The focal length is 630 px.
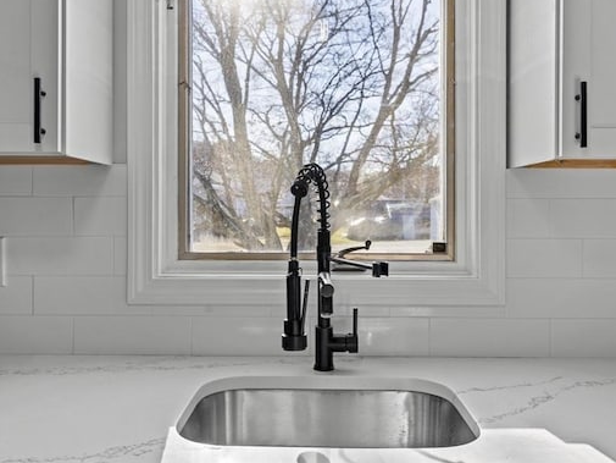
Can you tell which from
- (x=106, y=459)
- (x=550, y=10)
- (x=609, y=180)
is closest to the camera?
(x=106, y=459)

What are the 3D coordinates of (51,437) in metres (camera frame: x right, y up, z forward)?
(-0.43, -0.34, 1.05)

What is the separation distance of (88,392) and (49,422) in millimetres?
182

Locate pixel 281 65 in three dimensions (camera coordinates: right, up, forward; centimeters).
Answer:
(-7, 46, 174)

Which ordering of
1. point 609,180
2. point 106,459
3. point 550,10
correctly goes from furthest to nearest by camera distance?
point 609,180 > point 550,10 > point 106,459

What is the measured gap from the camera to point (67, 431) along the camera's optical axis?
107cm

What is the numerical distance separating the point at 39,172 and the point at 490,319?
1237 mm

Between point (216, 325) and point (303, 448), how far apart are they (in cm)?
68

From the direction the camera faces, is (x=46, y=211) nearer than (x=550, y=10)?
No

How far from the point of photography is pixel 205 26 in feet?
5.71

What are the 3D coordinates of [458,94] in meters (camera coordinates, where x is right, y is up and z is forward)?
(0.41, 0.37, 1.69)

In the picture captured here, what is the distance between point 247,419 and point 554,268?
2.86 feet

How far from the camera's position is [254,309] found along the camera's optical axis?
164 centimetres

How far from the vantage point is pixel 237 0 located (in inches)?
68.4

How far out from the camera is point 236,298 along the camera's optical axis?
1.64 metres

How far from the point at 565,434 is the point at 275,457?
50cm

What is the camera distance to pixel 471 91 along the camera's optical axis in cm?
166

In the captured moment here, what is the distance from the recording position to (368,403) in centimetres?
144

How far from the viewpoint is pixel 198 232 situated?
1751mm

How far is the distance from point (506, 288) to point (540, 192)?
27 centimetres

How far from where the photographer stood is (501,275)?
64.1 inches

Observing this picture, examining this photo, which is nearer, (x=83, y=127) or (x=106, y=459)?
(x=106, y=459)

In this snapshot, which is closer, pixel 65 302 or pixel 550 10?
pixel 550 10
